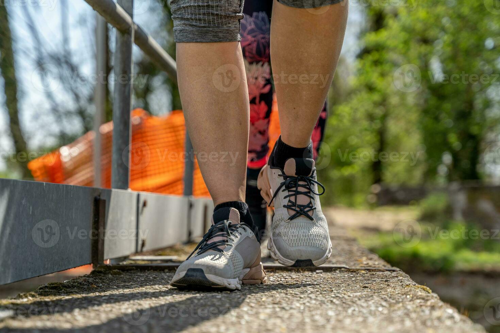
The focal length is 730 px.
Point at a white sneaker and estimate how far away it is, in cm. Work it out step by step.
Pixel: (295, 213)
Opposite edges: (286, 159), (305, 266)
Size in the image = sqrt((305 - 286)**2 + (266 - 159)**2) = 109 px
Actual size ~ 17.2 cm
Distance from the camera = focal length * actual size / size in the image = 730 * 17.2 / 109 = 115.2 cm
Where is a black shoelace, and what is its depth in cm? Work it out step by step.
Pixel: (217, 232)
Opposite edges: (186, 258), (243, 223)
Size in the image = sqrt((243 - 186)**2 + (258 - 223)**2) = 67 px
Actual size ~ 9.8 cm
Distance from the camera = focal length * actual size / size in the image = 730 * 9.8 / 67 = 106.8 cm
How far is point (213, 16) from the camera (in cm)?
110.4
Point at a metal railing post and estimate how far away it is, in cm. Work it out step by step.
Pixel: (99, 93)
Opposite edges: (96, 187), (101, 17)
Size in the image = sqrt((101 - 96)**2 + (187 - 17)**2) = 170 px
Actual size ~ 67.9 cm
Distance from the camera = focal length * actual size / size in the image = 730 * 67.9 / 170 = 291.6 cm
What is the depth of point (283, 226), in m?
1.144
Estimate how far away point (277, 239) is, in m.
1.137
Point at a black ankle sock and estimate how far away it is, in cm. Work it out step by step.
Pixel: (242, 214)
Opposite edges: (223, 202), (260, 238)
Size in the image = sqrt((260 - 223)**2 + (238 - 202)**2) = 52 px
Actual size ~ 7.8 cm
Distance from the camera = focal length * actual size / size in the image = 730 * 7.8 / 52 = 109.5 cm
